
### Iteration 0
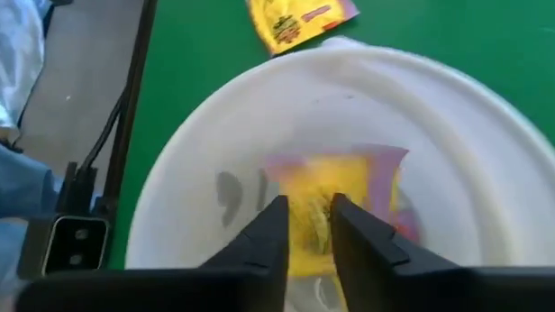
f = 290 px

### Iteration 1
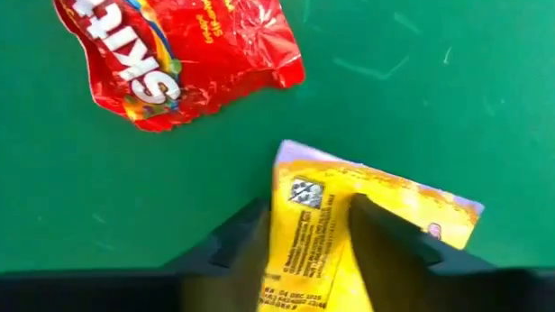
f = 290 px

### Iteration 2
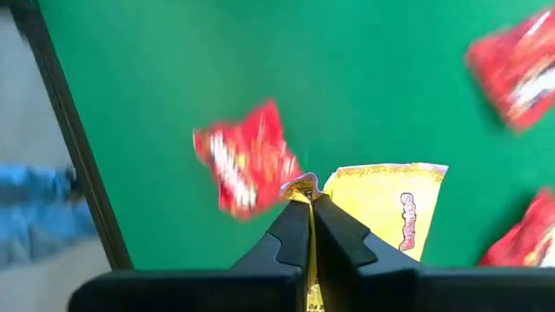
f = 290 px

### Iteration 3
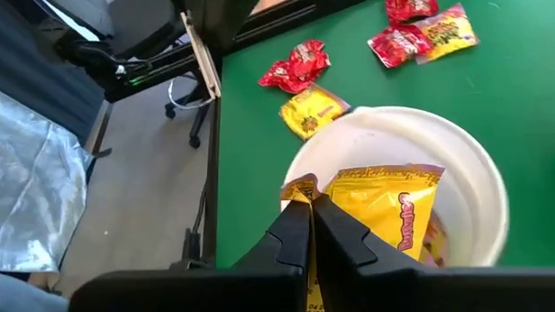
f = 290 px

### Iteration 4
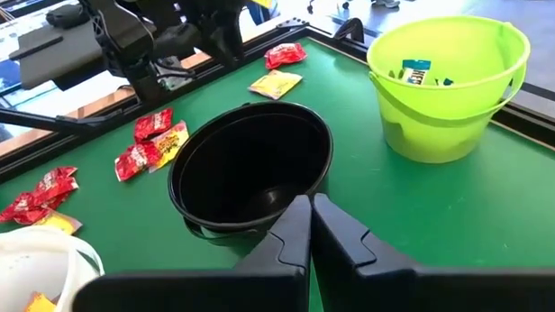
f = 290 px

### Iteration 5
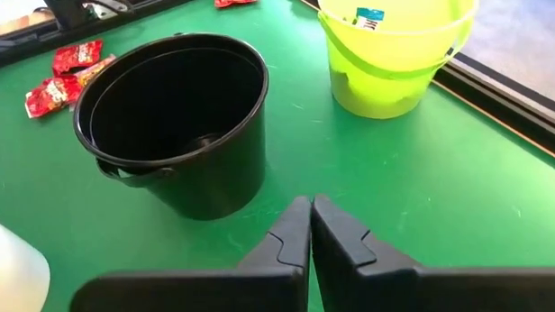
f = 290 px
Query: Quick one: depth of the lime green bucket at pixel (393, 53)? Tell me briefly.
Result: Roughly 0.252 meters.
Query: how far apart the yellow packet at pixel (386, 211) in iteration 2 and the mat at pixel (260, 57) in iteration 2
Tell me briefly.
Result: Estimated: 0.167 meters.
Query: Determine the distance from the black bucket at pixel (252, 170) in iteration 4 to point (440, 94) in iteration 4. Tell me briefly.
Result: That's roughly 0.207 meters.
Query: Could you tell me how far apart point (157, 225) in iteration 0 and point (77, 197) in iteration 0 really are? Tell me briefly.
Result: About 0.157 meters.
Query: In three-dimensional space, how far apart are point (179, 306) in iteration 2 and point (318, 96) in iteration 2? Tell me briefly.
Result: ~0.210 meters
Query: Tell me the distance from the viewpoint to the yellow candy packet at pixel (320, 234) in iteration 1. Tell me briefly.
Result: Its depth is about 0.102 meters.
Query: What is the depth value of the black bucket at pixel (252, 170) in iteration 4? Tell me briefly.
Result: Somewhere near 0.344 meters.
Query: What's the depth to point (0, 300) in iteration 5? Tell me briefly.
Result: I'd say 0.205 meters.
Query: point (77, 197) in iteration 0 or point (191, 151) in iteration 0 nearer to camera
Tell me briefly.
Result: Point (191, 151) in iteration 0 is the nearer one.
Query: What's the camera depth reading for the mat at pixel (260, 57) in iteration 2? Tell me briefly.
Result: It's 0.234 meters away.
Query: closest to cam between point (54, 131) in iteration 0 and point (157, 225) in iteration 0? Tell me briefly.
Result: Point (157, 225) in iteration 0 is closer.
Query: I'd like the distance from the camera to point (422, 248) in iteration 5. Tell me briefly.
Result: About 0.245 meters from the camera.
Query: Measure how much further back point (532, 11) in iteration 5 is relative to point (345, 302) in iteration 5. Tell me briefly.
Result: 1.890 meters more distance.
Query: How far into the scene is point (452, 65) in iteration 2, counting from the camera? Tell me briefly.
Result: 0.219 meters from the camera.
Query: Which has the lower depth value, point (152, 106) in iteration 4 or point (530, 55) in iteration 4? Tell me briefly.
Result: The nearer one is point (152, 106) in iteration 4.
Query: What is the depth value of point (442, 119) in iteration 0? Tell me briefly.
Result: It's roughly 0.114 meters from the lens.
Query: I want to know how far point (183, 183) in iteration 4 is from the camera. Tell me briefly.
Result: Somewhere near 0.267 meters.
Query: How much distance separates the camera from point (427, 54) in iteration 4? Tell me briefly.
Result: It's 0.363 meters away.
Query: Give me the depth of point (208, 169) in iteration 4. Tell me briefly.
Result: About 0.306 meters from the camera.
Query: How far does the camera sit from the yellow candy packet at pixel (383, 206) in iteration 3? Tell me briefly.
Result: 0.110 meters.
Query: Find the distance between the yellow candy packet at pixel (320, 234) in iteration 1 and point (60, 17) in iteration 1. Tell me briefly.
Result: That's roughly 0.105 meters.
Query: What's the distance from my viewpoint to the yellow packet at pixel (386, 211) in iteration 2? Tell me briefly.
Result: About 0.113 meters from the camera.
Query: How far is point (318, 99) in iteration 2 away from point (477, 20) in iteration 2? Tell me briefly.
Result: Somewhere around 0.134 meters.
